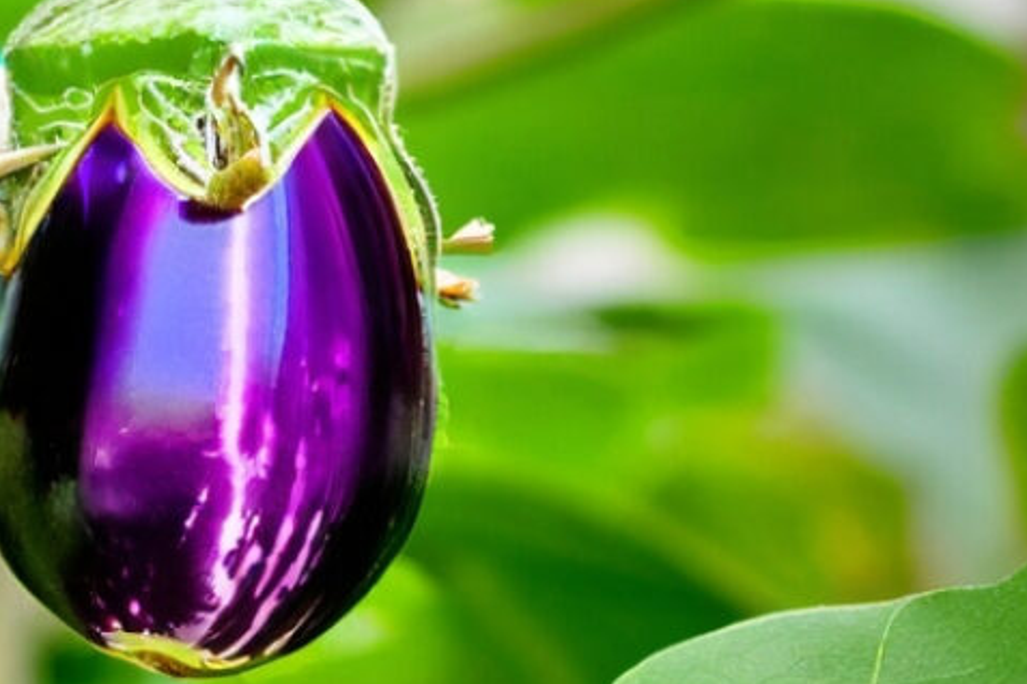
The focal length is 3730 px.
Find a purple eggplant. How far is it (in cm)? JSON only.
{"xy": [207, 401], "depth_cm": 45.2}
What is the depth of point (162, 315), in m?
0.453
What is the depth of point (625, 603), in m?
0.768
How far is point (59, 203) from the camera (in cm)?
46.5
